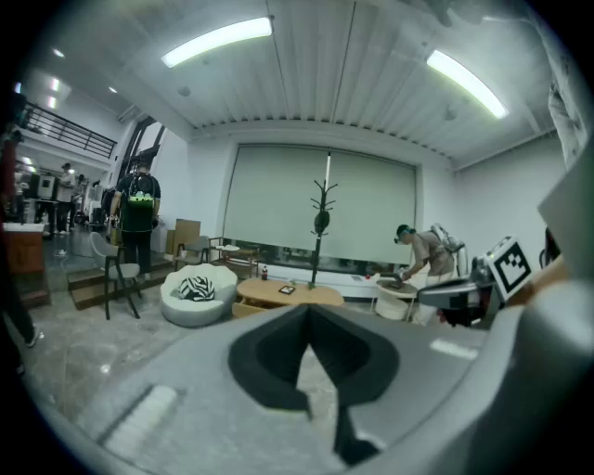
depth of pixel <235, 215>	223 cm
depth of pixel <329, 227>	217 cm
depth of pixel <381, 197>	213 cm
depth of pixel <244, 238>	223 cm
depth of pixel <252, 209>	222 cm
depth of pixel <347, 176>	215 cm
